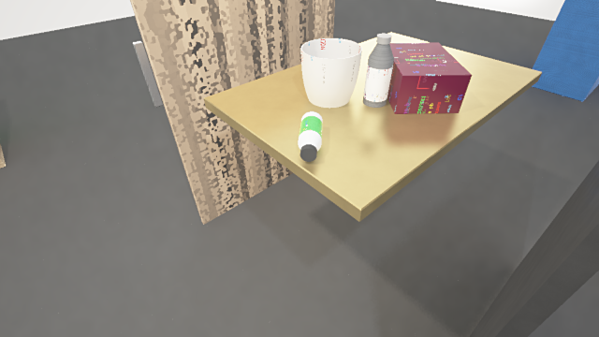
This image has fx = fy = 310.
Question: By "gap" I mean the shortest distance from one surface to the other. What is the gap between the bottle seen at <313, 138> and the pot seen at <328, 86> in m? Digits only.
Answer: 0.087

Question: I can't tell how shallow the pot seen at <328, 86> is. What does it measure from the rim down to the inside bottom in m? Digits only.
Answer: 0.116

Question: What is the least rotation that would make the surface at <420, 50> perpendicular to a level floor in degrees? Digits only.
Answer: 90

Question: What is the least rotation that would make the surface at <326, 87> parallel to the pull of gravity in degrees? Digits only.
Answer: 8

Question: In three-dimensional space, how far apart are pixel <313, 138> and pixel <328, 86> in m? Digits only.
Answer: 0.173

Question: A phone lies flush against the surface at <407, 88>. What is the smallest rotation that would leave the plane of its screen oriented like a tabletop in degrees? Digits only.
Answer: 90

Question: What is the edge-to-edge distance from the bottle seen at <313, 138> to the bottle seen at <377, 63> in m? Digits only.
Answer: 0.151

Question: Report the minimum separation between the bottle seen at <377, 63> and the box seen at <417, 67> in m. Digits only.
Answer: 0.007

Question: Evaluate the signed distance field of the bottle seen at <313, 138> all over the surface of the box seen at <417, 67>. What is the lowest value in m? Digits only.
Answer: 0.176

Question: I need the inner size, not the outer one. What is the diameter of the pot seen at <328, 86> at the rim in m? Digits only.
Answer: 0.130

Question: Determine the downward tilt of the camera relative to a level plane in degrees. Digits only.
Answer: 40

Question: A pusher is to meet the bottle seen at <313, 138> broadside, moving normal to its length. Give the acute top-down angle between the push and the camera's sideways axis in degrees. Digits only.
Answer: 6

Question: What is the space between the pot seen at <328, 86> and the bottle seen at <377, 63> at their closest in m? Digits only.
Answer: 0.015

